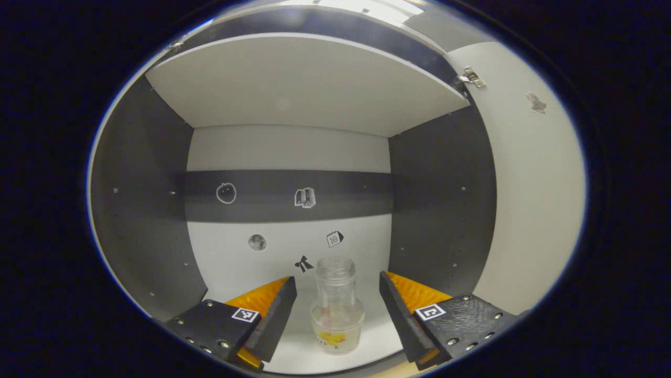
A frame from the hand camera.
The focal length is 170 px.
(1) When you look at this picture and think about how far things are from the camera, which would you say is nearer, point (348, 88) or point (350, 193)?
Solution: point (348, 88)
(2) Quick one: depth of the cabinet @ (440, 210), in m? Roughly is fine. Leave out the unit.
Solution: 0.29
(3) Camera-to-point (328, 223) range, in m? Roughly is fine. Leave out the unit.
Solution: 0.37
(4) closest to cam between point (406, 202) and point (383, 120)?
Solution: point (383, 120)
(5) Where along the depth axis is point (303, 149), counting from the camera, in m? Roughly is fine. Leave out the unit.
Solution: 0.36
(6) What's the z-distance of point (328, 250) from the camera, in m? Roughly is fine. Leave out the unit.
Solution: 0.37
